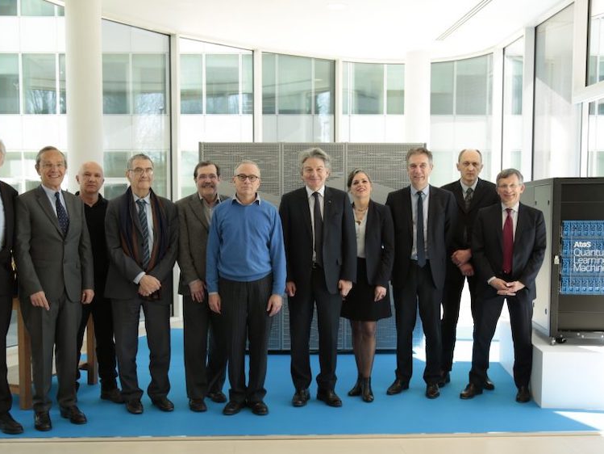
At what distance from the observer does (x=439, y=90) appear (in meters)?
9.35

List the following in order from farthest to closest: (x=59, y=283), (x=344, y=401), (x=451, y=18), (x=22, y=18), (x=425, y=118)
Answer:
(x=425, y=118) > (x=451, y=18) > (x=22, y=18) > (x=344, y=401) > (x=59, y=283)

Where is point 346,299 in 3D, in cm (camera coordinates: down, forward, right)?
(57, 454, 35)

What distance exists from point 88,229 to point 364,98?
612cm

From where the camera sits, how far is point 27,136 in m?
6.00

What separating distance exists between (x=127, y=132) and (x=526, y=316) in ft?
16.7

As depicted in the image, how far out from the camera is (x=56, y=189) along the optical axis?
12.4ft

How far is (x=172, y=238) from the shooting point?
4.16m

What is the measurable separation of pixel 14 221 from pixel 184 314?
136 cm

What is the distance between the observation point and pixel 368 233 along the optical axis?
174 inches

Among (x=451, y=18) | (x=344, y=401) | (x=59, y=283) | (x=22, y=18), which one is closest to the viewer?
(x=59, y=283)

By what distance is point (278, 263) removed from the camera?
4.05 metres

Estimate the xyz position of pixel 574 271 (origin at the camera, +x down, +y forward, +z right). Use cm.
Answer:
(35, 465, 215)

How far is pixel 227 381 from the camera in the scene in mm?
4973

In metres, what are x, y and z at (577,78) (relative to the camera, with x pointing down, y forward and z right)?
(-1.62, 6.42, 3.01)

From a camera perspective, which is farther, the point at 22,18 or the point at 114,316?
the point at 22,18

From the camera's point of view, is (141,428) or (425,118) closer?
(141,428)

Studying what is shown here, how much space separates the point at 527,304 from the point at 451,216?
2.90 ft

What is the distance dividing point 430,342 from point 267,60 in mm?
5556

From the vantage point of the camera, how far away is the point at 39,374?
3.75 metres

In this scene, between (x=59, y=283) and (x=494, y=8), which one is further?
(x=494, y=8)

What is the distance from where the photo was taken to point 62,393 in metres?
3.89

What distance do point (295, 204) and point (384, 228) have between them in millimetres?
742
